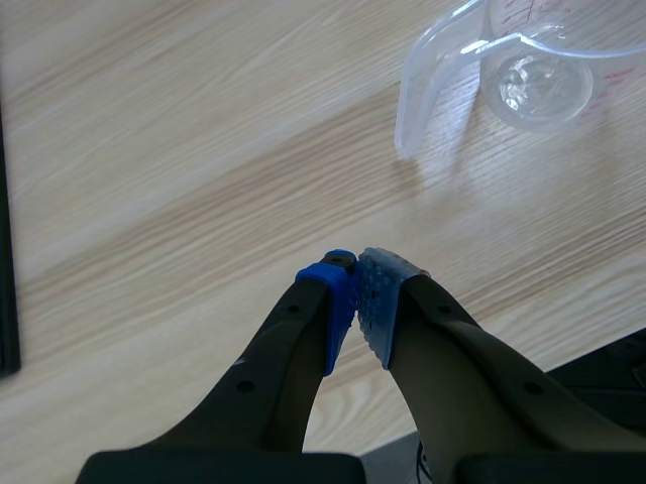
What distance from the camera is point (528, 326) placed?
0.211 m

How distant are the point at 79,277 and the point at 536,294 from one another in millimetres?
305

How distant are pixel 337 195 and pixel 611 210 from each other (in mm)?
156

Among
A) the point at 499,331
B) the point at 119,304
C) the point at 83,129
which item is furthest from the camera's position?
the point at 83,129

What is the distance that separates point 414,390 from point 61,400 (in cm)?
27.3

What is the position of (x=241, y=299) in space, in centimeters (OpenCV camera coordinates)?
(-5.4, 3.2, 25.5)

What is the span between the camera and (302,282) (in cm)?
10.2

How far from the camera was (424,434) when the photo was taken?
0.294 ft

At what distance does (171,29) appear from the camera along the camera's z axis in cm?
33.6

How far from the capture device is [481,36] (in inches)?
10.35

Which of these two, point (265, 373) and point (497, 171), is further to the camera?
point (497, 171)

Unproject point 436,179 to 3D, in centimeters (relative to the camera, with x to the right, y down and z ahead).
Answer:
(6.8, -4.3, 24.5)

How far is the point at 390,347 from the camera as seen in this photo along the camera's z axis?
104mm

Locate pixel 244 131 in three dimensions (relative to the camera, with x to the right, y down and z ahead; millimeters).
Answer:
(-59, -87, 290)

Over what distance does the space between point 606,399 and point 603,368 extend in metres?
0.029

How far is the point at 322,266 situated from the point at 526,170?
180 millimetres

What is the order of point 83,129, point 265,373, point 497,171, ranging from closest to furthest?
point 265,373
point 497,171
point 83,129

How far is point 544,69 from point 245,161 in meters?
0.203

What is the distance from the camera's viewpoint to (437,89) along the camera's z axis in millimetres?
261

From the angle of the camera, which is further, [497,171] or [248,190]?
[248,190]

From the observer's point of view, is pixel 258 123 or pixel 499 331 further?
pixel 258 123

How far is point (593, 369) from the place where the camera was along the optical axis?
38.7 centimetres

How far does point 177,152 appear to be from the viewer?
0.982ft
